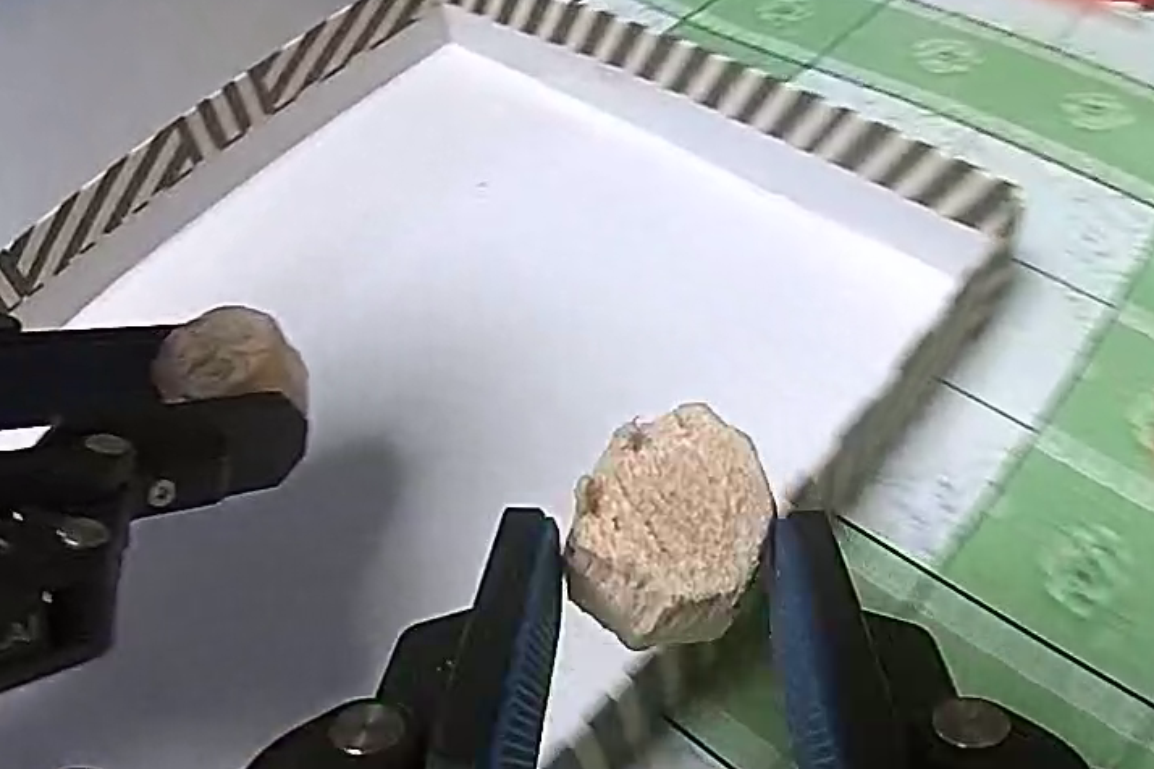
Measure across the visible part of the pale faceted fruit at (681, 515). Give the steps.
Real span ≈ 3.1 cm
Opposite edges: (603, 627), (741, 430)
Span in pixels = √((741 − 603)² + (627 − 430)²) = 241 px
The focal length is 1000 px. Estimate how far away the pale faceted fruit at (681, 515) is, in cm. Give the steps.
Depth = focal length × real span / span in pixels = 1000 × 3.1 / 241 = 12.9 cm
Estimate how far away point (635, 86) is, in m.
0.310
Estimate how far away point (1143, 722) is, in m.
0.170
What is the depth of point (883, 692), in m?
0.085
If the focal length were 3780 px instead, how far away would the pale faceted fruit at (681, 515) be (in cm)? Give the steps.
Depth = focal length × real span / span in pixels = 3780 × 3.1 / 241 = 48.6 cm
